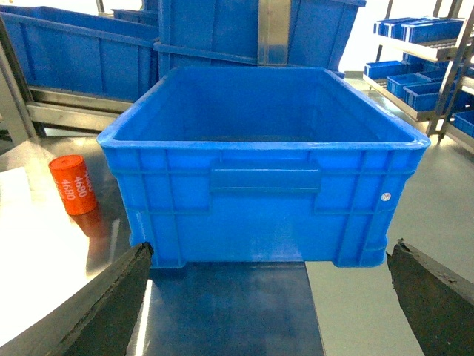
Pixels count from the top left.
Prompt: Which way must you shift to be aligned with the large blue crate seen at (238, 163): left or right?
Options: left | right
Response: left

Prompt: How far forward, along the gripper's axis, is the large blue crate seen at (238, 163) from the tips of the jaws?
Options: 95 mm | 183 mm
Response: 183 mm

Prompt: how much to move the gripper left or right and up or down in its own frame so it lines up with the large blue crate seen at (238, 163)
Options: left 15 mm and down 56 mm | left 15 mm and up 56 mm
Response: left 15 mm and down 56 mm

